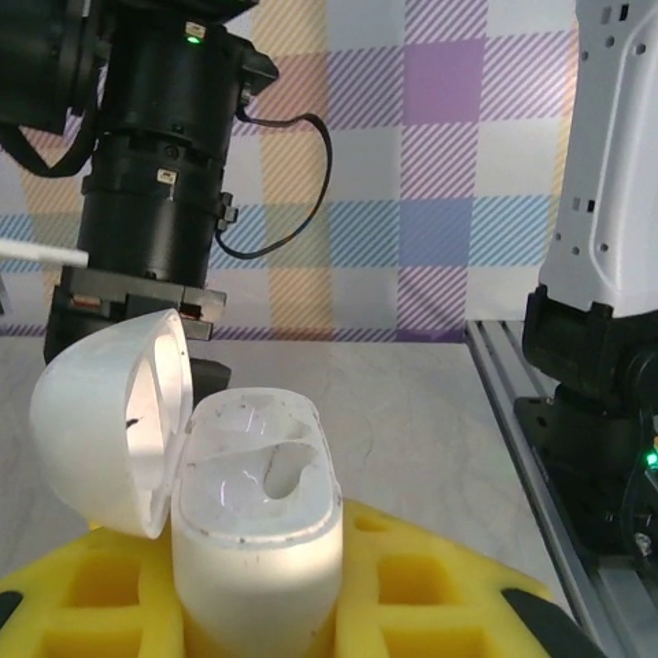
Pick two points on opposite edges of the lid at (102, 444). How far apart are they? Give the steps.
Physical size ≈ 2.8 cm
Endpoints: (86, 518), (130, 319)
Size in pixels = √((130 - 86)² + (518 - 319)²) = 204 px
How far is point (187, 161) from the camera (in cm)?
21.1
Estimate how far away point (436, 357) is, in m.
0.625
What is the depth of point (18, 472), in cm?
47.4
